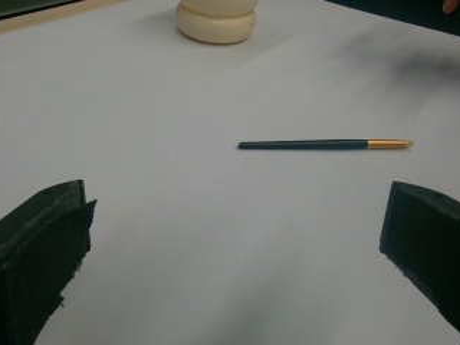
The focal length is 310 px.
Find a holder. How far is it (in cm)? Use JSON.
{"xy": [216, 19], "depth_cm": 36.1}
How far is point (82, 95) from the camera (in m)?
0.285
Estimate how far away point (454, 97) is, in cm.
34.4
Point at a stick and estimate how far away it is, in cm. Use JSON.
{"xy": [322, 144], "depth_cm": 25.7}
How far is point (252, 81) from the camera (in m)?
0.330
